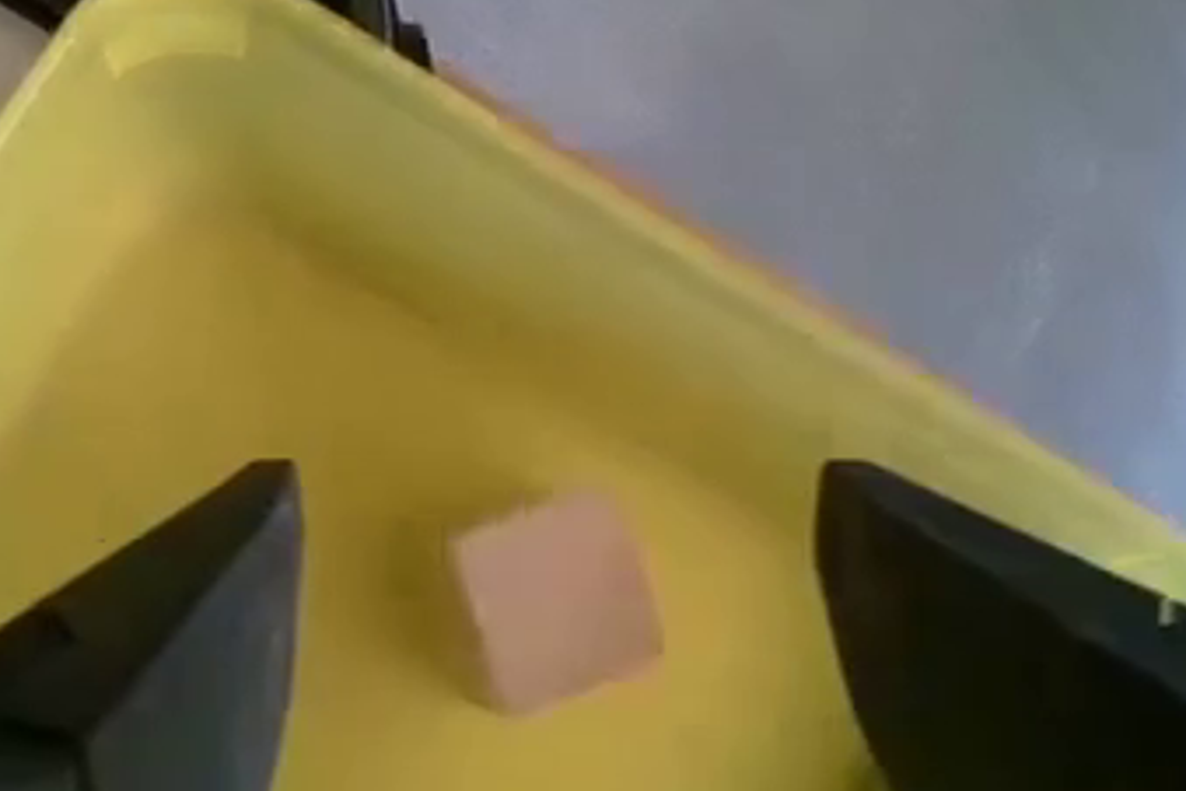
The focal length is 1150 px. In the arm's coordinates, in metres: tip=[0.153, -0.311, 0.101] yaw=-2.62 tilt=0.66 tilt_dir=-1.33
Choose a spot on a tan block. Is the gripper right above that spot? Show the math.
Tan block: at (554, 600)
Spot straight below the gripper: (378, 585)
Gap right in the image ~ 0.022 m
Gap up in the image ~ -0.004 m
Image right, in the arm's axes = (cos(yaw), sin(yaw)) = (cos(-2.62), sin(-2.62)) = (-0.867, -0.498)
Image up, in the arm's axes = (-sin(yaw), cos(yaw)) = (0.498, -0.867)
Move = gap right * image right + gap up * image up = 0.022 * (-0.867, -0.498) + (-0.004) * (0.498, -0.867) = (-0.021, -0.007) m
New position = tip + move = (0.153, -0.311) + (-0.021, -0.007) = (0.132, -0.318) m
Length of the move = sqrt((-0.021)**2 + (-0.007)**2) = 0.022 m
Lined up (within 0.02 m)? 0.022 >= 0.02, so no
